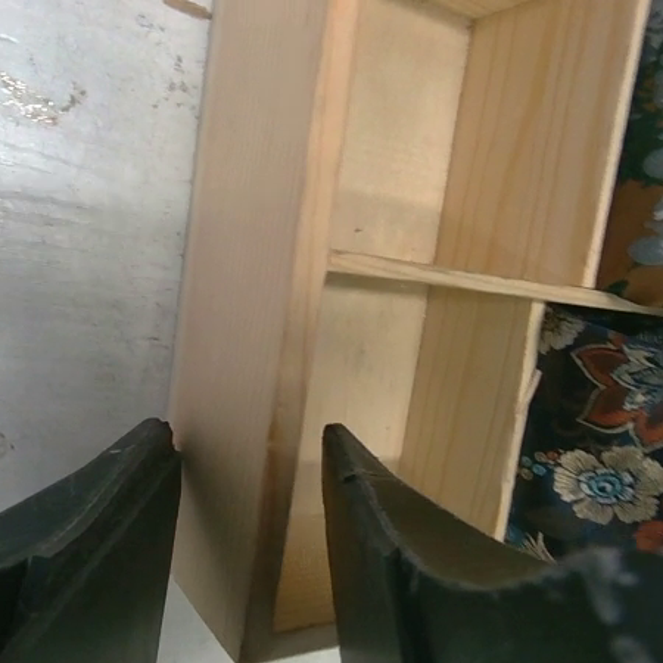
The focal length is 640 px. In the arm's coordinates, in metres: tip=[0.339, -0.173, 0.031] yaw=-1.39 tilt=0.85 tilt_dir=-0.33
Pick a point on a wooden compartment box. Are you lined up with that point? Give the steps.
Wooden compartment box: pixel (411, 121)
Spot straight below the gripper: (210, 414)
Gap right in the image ≈ 0.059 m
Gap up in the image ≈ 0.079 m
Image right, in the arm's axes = (cos(yaw), sin(yaw)) = (cos(-1.39), sin(-1.39)) = (0.180, -0.984)
Image up, in the arm's axes = (-sin(yaw), cos(yaw)) = (0.984, 0.180)
Move = gap right × image right + gap up × image up = 0.059 × (0.180, -0.984) + 0.079 × (0.984, 0.180) = (0.088, -0.044) m
Goal = tip + move = (0.339, -0.173) + (0.088, -0.044) = (0.427, -0.217) m
Length of the move = √(0.088² + (-0.044)²) = 0.098 m
Lined up (within 0.02 m)? 0.098 ≥ 0.02, so no
